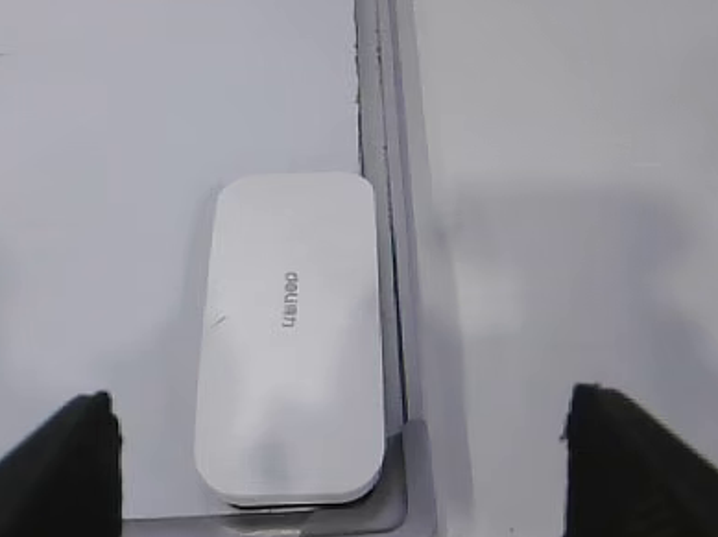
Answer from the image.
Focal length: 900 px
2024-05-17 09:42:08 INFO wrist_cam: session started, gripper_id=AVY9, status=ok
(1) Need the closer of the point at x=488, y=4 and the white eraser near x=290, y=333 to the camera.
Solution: white eraser near x=290, y=333
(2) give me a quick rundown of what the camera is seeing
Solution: A white, rounded rectangular item with a small grey logo lies on a smooth white panel, close to the panel's grey-framed corner. Another pale, glossy surface is to the right of the frame. Two dark gripper fingers show at the bottom corners, out of focus.
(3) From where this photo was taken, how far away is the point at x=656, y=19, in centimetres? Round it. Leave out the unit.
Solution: 45
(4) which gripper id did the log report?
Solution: AVY9
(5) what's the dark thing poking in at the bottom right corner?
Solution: a black gripper finger
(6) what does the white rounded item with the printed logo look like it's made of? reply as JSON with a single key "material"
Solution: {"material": "plastic"}
